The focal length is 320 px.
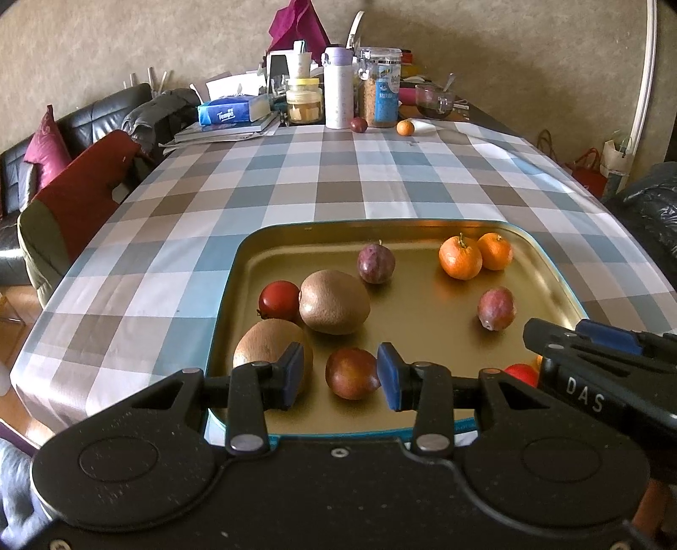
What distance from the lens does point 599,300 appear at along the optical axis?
26.4cm

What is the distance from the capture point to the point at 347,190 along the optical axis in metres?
0.427

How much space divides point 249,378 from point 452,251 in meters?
0.239

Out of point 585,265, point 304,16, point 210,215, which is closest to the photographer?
point 585,265

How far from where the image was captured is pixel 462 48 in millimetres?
1336

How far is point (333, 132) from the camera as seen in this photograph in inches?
24.76

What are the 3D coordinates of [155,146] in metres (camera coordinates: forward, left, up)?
(0.745, 0.539, 0.376)

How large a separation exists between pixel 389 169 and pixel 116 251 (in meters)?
0.422

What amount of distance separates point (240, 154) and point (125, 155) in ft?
0.918

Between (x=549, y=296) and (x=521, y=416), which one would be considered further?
(x=549, y=296)

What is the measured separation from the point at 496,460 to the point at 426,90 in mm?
746

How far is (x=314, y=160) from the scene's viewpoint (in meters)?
0.511

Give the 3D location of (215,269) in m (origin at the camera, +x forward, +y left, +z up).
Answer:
(0.311, 0.131, 0.007)

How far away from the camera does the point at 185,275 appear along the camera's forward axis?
0.999 feet

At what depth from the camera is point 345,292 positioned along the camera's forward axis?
228 mm

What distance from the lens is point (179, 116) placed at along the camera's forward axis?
2.837 ft

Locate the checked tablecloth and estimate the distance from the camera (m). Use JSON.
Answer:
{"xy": [295, 178], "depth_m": 0.459}

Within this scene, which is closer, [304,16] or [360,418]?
[360,418]
